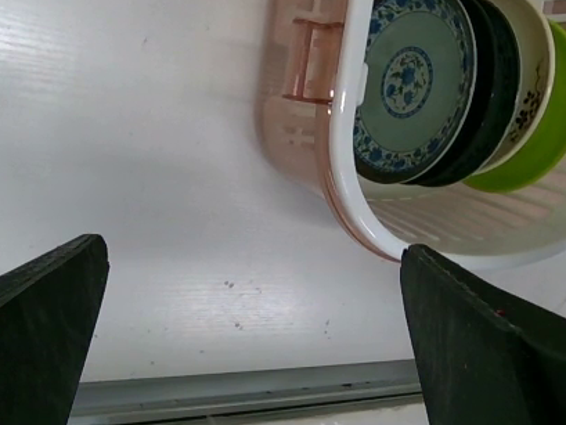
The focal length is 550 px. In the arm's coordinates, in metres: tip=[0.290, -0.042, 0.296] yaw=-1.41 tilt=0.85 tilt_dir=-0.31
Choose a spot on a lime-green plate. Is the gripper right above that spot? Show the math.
Lime-green plate: pixel (554, 136)
Where the gripper would land: (87, 156)
Gap right in the image ≈ 0.329 m
Gap up in the image ≈ 0.018 m
Image right, in the arm's axes = (cos(yaw), sin(yaw)) = (cos(-1.41), sin(-1.41)) = (0.160, -0.987)
Image up, in the arm's axes = (-sin(yaw), cos(yaw)) = (0.987, 0.160)
Move = gap right × image right + gap up × image up = 0.329 × (0.160, -0.987) + 0.018 × (0.987, 0.160) = (0.070, -0.322) m
Goal = tip + move = (0.290, -0.042) + (0.070, -0.322) = (0.360, -0.364) m
Distance to move = √(0.070² + (-0.322)²) = 0.330 m
Lined up (within 0.02 m)? 0.330 ≥ 0.02, so no
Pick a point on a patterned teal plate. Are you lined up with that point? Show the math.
Patterned teal plate: pixel (421, 44)
Where the gripper would land: (87, 156)
Gap right in the image ≈ 0.216 m
Gap up in the image ≈ 0.082 m
Image right, in the arm's axes = (cos(yaw), sin(yaw)) = (cos(-1.41), sin(-1.41)) = (0.160, -0.987)
Image up, in the arm's axes = (-sin(yaw), cos(yaw)) = (0.987, 0.160)
Move = gap right × image right + gap up × image up = 0.216 × (0.160, -0.987) + 0.082 × (0.987, 0.160) = (0.115, -0.200) m
Goal = tip + move = (0.290, -0.042) + (0.115, -0.200) = (0.405, -0.242) m
Distance to move = √(0.115² + (-0.200)²) = 0.231 m
Lined up (within 0.02 m)? 0.231 ≥ 0.02, so no
